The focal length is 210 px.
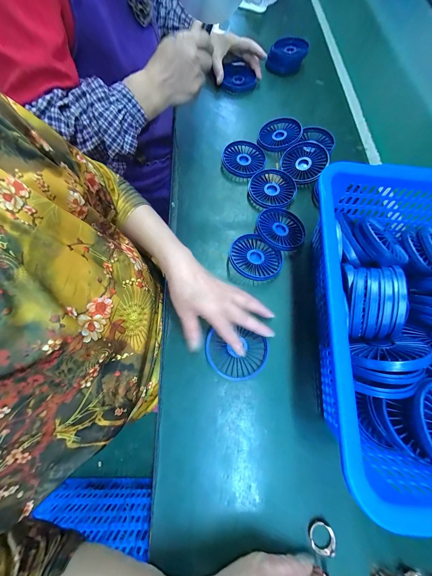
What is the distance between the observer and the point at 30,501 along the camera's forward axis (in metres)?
0.176

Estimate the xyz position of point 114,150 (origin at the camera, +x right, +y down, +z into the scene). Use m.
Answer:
(-0.174, -0.236, 0.358)

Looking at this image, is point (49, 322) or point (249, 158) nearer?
point (49, 322)

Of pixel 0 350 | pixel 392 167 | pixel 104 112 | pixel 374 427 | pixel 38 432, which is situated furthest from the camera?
pixel 104 112

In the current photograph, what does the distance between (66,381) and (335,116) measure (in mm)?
749

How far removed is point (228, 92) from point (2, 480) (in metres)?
0.709

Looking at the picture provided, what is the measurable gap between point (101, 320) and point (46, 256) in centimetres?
7.6

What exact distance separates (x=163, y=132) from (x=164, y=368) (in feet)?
1.812

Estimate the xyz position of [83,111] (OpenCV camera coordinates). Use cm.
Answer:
(-20.2, -26.9, 31.9)

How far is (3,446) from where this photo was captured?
5.73 inches

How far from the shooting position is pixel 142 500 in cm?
71.1

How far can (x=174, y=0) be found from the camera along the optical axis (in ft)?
1.448

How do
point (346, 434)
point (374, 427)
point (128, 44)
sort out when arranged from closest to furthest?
point (346, 434)
point (374, 427)
point (128, 44)

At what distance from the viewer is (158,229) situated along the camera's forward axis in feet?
0.990

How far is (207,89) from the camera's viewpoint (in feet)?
1.614

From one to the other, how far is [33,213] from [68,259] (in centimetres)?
4.1

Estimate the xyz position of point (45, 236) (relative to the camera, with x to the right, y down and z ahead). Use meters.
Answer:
(-0.137, -0.041, 0.167)

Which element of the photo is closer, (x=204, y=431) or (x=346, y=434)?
(x=346, y=434)

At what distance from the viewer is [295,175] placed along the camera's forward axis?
1.412 feet

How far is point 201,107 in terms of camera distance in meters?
0.488

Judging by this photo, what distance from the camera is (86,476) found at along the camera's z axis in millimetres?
810

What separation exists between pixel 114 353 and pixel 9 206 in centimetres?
15.7

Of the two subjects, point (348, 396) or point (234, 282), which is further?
point (234, 282)
